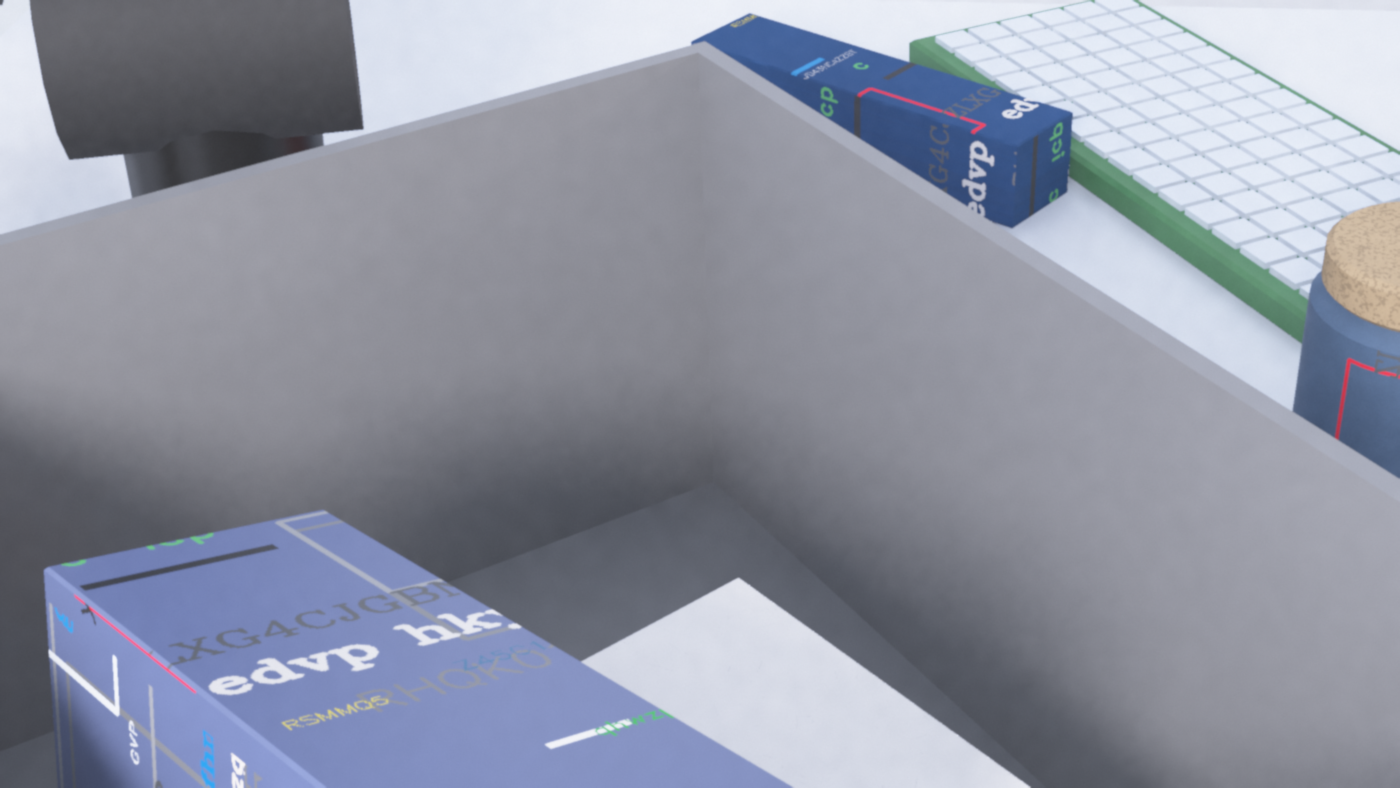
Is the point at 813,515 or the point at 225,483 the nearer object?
the point at 225,483

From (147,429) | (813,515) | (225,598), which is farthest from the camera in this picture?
(813,515)

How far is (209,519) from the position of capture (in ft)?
2.134

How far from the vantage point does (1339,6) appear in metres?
2.830

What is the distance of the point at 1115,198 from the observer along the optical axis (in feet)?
3.022

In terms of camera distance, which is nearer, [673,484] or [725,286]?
[725,286]

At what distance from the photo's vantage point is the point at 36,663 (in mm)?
641

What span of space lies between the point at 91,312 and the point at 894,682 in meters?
0.269

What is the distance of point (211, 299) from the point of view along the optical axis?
616 mm

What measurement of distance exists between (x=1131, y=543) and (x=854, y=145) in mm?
144

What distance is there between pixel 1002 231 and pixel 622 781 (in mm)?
244

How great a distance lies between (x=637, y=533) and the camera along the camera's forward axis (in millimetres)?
733

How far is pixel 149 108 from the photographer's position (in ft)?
2.401

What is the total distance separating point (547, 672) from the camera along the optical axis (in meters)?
0.409

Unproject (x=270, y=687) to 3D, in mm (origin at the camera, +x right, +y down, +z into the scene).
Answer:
(-81, 56, 398)

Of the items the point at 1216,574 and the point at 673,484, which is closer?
the point at 1216,574

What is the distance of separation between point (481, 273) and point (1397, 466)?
0.948 ft

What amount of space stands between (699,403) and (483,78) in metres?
0.386

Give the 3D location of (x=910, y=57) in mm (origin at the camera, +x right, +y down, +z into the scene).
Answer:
(106, -170, 1061)

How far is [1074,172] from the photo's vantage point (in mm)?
947

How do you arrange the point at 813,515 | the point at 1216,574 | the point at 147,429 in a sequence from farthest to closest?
the point at 813,515 → the point at 147,429 → the point at 1216,574

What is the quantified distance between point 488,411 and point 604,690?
296 mm

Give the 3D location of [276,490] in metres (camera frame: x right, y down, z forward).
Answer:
(-0.133, 0.030, 0.659)
